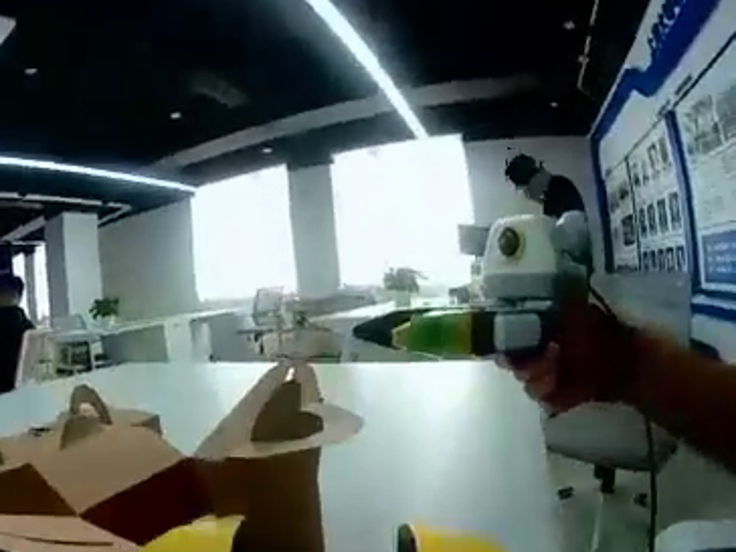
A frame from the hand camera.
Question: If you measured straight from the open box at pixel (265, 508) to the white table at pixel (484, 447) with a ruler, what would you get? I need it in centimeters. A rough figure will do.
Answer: 32 centimeters

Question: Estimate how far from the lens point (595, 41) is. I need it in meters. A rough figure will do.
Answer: 2.69 meters

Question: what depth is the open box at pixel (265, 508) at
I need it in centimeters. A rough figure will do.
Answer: 17 centimeters

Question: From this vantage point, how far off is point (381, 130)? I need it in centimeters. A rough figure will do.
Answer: 454 centimeters

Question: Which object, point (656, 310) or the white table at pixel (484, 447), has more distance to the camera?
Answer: point (656, 310)

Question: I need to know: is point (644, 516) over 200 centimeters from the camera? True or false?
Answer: false

